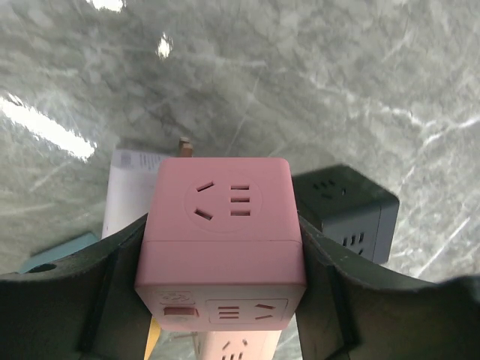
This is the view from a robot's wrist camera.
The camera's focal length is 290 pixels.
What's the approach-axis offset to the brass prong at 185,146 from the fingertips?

53 millimetres

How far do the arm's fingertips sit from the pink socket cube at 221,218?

40 millimetres

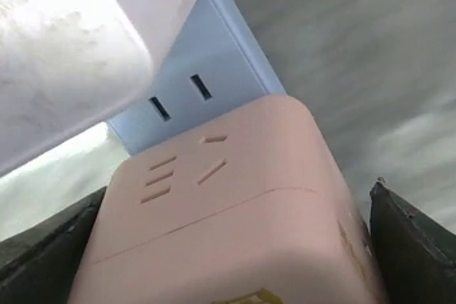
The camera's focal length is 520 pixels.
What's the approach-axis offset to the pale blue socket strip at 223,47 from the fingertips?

26 millimetres

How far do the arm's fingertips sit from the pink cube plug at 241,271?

64 millimetres

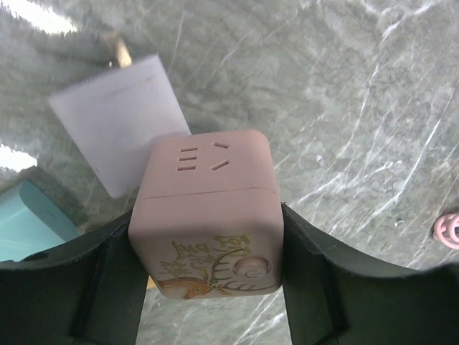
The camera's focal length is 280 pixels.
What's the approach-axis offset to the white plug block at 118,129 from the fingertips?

25 millimetres

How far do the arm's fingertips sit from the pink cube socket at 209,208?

45 millimetres

